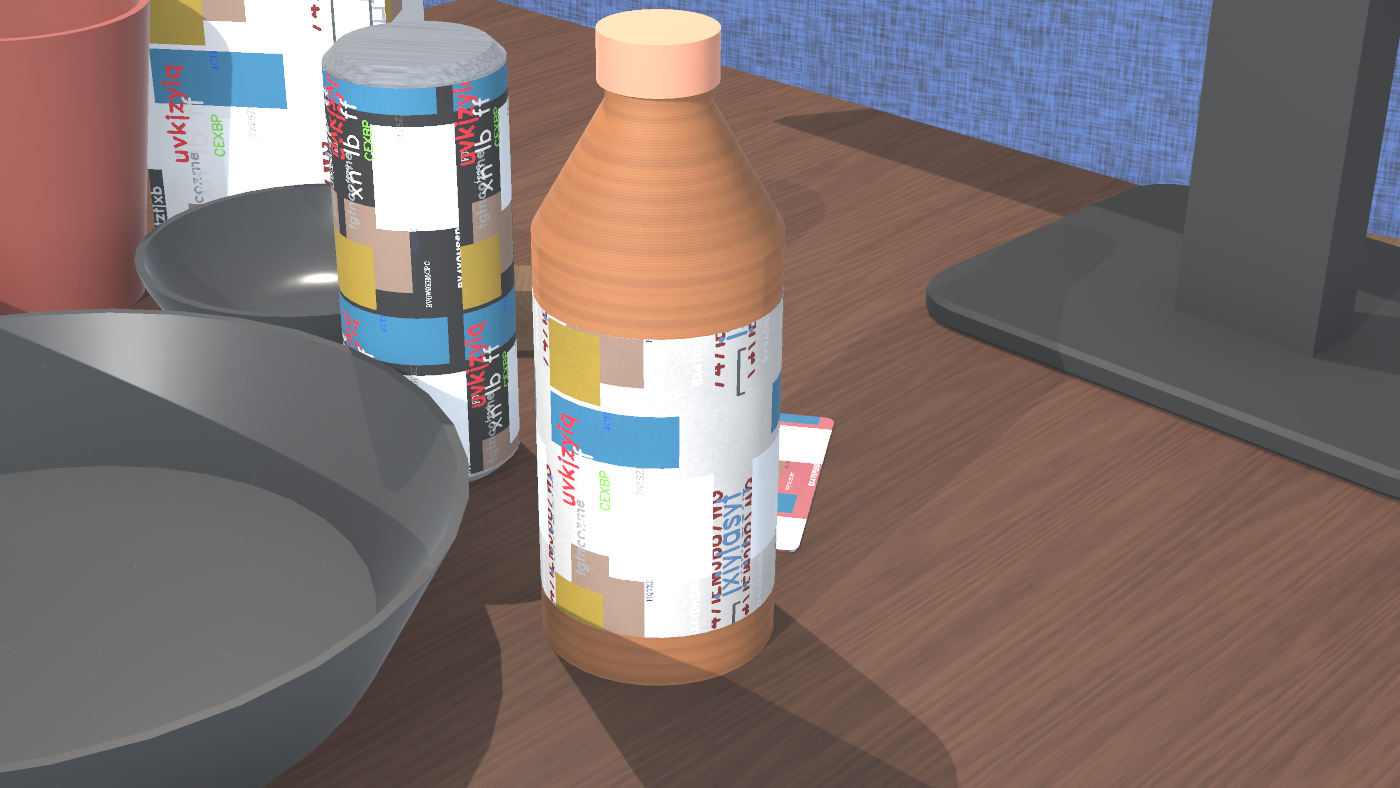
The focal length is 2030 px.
### Could you estimate how far the can at 428,218 is from the camera?
A: 58.1 centimeters
B: 35.2 centimeters
C: 12.9 centimeters
D: 21.3 centimeters
A

### Depth estimate for the bottle at 658,371, please.
A: 91.2 centimeters
B: 49.0 centimeters
C: 169.8 centimeters
D: 26.3 centimeters
B

### I want the one farther from the camera, the spot at 177,199 or the spot at 608,271.
A: the spot at 177,199
B: the spot at 608,271
A

### If you measured straight from the bottle at 658,371 to the spot at 177,199 with a ruler, what would you get?
A: 35.9 centimeters
B: 58.0 centimeters
A

### In this image, is the spot at 189,421 over 40 centimeters away from the camera?
A: Yes
B: No
A

### the depth at the spot at 347,124?
A: 57.4 centimeters
B: 27.3 centimeters
C: 253.0 centimeters
D: 120.5 centimeters
A

